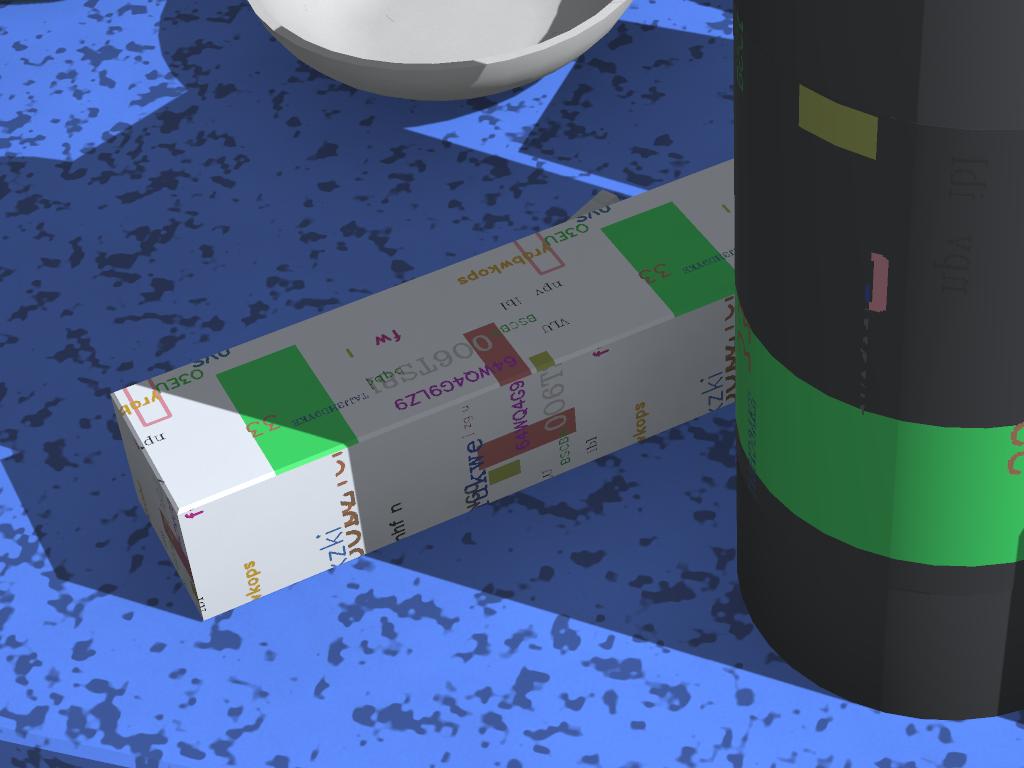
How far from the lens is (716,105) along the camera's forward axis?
2.115 ft

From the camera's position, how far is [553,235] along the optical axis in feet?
1.809

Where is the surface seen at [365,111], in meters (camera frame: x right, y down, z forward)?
(-0.042, -0.078, 0.654)

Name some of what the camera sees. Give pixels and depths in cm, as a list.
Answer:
- box [438, 393]: 51.4 cm

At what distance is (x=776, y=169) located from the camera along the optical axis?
410 millimetres

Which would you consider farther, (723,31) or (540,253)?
(723,31)

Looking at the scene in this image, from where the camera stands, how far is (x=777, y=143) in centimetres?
40.6

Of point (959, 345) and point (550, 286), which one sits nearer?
point (959, 345)

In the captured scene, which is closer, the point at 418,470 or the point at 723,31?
the point at 418,470

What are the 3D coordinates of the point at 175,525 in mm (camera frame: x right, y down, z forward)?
(-74, 31, 503)

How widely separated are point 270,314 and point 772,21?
23.3 cm

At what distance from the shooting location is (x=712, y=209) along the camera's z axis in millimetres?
554

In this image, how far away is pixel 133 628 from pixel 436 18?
0.238 meters

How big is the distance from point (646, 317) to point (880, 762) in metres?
0.116

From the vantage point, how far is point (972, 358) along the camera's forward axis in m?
0.412

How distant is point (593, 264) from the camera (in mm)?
543

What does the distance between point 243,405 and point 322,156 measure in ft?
0.467

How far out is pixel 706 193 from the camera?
559 millimetres
